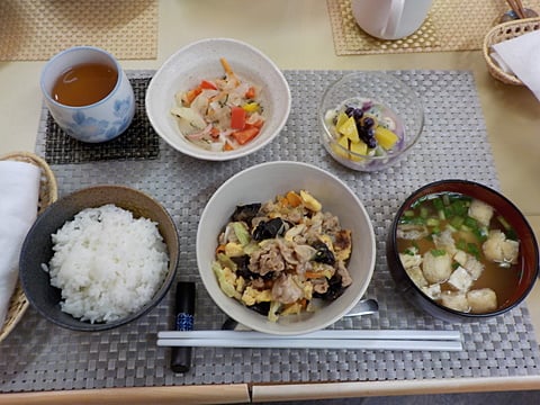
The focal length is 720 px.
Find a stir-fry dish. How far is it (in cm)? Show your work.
Pixel: (284, 255)
Edges: (213, 264), (351, 248)
Apparent size = √((351 − 213)² + (264 − 248)²) = 139 px
True size ≈ 10.6 cm
Depth = focal length × true size / apparent size = 720 × 10.6 / 139 = 54.9 cm
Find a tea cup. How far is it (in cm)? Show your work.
Pixel: (83, 97)
Edges: (56, 54), (119, 134)
Apparent size = √((119 − 56)² + (134 − 54)²) = 102 px
True size ≈ 8.4 cm
Depth = focal length × true size / apparent size = 720 × 8.4 / 102 = 59.3 cm
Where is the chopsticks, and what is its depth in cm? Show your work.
Pixel: (320, 339)
Edges: (158, 339), (461, 343)
Apparent size = √((461 − 158)² + (343 − 339)²) = 303 px
True size ≈ 22.9 cm
Depth = focal length × true size / apparent size = 720 × 22.9 / 303 = 54.4 cm
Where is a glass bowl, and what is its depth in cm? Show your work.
Pixel: (377, 106)
Edges: (320, 123), (423, 115)
Apparent size = √((423 − 320)² + (123 − 115)²) = 103 px
True size ≈ 9.3 cm
Depth = focal length × true size / apparent size = 720 × 9.3 / 103 = 65.0 cm
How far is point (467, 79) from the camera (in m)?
0.681
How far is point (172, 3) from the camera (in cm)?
71.8
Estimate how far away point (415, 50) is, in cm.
70.0
